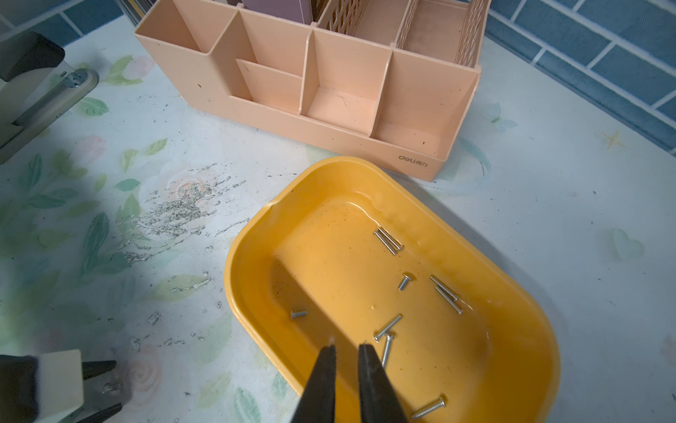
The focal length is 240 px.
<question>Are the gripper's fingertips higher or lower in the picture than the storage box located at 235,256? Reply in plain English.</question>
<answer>The gripper's fingertips are lower in the picture.</answer>
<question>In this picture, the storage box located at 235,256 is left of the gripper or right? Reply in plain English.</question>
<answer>Measured against the claw, the storage box located at 235,256 lies left.</answer>
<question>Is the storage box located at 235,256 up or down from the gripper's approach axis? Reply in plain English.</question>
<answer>To aim directly at the storage box located at 235,256, the end effector must shift, in its own frame, down.</answer>
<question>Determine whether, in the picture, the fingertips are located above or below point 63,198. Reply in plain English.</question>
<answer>In the picture, the fingertips are below point 63,198.</answer>
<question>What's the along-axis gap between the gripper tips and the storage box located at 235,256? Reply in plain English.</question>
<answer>The forward distance from the fingertips along the approach axis to the storage box located at 235,256 is 9.9 centimetres.</answer>
